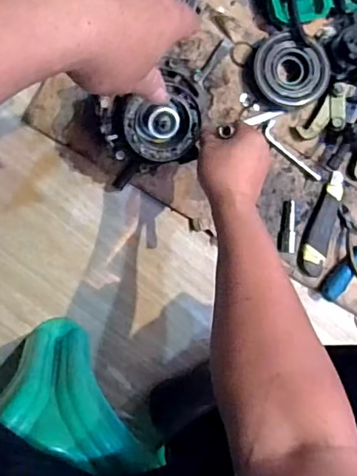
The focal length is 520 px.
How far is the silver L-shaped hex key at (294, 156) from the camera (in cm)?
76.7
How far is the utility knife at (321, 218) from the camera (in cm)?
76.4
